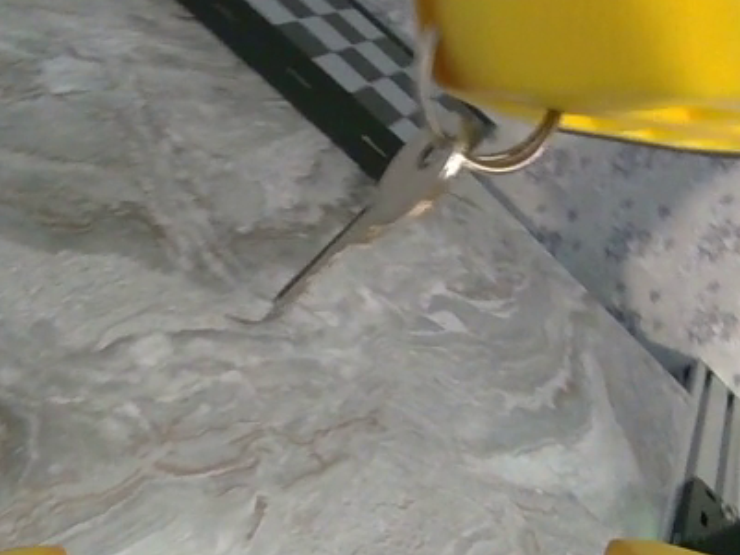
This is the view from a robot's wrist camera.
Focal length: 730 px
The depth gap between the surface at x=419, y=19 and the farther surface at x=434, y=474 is 30.6 centimeters.
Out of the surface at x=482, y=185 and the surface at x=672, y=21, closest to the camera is the surface at x=672, y=21.
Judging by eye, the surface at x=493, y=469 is 43.1 centimeters from the camera.
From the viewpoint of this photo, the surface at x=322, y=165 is 55.0 centimeters away.
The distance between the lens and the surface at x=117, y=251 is 36.4 centimeters.
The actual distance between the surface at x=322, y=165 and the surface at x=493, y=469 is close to 25.6 centimeters.
